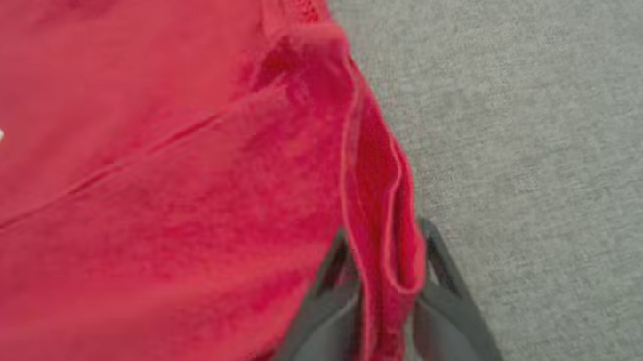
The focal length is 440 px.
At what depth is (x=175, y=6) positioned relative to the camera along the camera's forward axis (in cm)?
17.6

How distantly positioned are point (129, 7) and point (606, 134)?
0.177m

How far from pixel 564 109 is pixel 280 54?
0.092 meters

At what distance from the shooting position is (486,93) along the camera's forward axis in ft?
0.453

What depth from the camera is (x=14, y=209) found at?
140 millimetres

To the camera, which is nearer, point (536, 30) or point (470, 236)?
point (470, 236)

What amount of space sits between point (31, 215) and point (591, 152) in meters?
0.166

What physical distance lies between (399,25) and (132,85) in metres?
0.096

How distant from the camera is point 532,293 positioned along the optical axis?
0.108 metres

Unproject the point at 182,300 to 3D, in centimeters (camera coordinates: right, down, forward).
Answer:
(-3.6, 3.2, 11.9)

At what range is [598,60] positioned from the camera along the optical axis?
13.8 cm

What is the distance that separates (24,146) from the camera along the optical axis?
0.496ft

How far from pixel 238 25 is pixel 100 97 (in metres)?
0.053

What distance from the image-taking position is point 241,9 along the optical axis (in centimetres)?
16.9

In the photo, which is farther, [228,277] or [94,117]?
[94,117]

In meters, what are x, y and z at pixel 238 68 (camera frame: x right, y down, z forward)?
(-0.028, -0.038, 0.155)

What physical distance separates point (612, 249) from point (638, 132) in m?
0.041

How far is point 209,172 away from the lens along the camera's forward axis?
0.443 ft

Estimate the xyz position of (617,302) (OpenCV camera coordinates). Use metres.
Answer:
(0.075, 0.031, 0.103)

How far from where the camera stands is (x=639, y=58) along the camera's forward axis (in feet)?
0.449

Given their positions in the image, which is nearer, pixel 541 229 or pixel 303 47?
pixel 541 229
